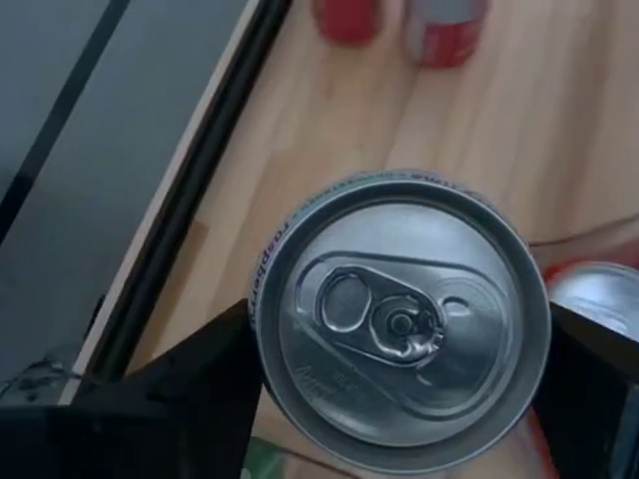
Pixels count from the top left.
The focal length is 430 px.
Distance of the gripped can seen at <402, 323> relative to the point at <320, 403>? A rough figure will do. approximately 2cm
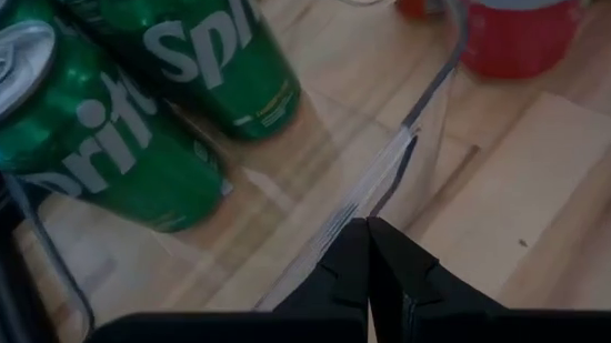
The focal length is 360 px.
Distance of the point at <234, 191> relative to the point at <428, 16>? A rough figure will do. approximately 18cm
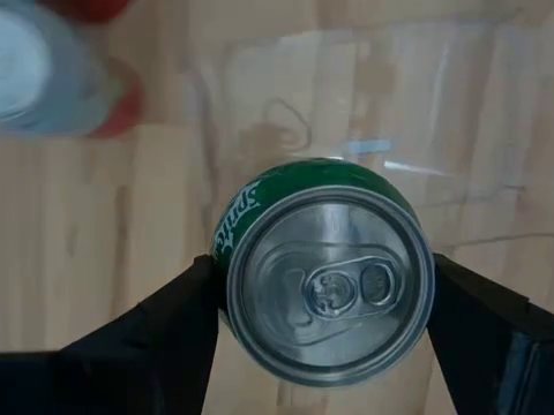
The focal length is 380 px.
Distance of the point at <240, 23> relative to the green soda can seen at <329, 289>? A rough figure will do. approximately 25cm
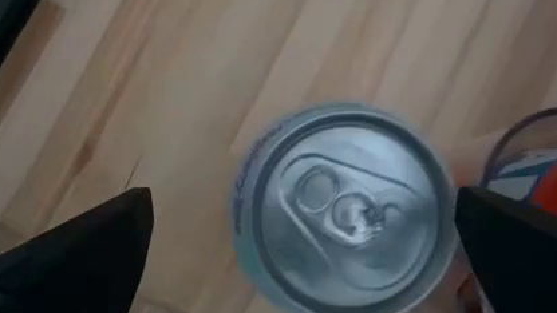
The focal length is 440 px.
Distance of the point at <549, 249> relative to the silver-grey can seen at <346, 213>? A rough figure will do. approximately 5cm
